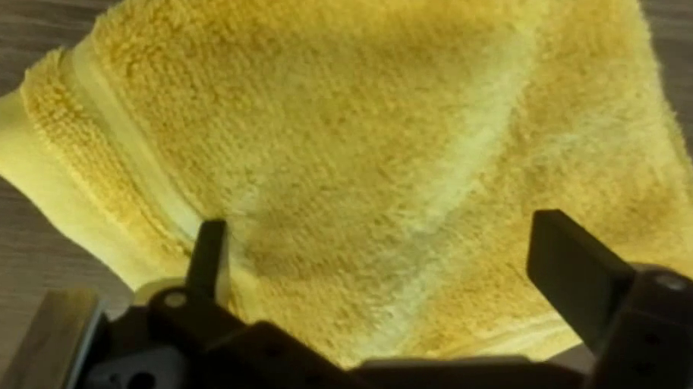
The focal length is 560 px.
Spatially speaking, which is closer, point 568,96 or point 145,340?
point 145,340

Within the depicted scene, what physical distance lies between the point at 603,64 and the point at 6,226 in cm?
17.9

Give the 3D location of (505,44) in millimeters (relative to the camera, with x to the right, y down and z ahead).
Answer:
(41, -39, 149)

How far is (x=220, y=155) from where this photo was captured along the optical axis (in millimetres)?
145

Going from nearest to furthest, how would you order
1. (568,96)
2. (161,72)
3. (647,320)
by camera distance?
(647,320), (161,72), (568,96)

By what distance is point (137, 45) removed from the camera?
0.13m

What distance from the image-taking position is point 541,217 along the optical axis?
152mm

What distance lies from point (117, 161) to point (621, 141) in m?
0.14

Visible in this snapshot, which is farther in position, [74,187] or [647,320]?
[74,187]

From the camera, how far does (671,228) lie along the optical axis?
0.17 metres

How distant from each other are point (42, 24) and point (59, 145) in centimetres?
3.6

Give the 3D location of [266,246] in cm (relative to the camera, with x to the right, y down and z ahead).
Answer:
(-2.3, 1.5, 15.7)

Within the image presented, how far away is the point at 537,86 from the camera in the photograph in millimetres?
157

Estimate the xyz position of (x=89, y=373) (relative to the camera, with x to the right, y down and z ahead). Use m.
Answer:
(-0.045, 0.031, 0.094)

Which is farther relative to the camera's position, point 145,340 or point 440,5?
point 440,5

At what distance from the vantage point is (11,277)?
0.17 metres

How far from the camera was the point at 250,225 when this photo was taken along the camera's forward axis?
0.15m

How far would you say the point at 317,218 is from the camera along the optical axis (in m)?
0.16

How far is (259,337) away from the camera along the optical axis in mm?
94

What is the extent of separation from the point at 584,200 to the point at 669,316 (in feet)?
0.22

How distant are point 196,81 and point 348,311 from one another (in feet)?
0.26

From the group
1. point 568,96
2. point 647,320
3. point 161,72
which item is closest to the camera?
point 647,320
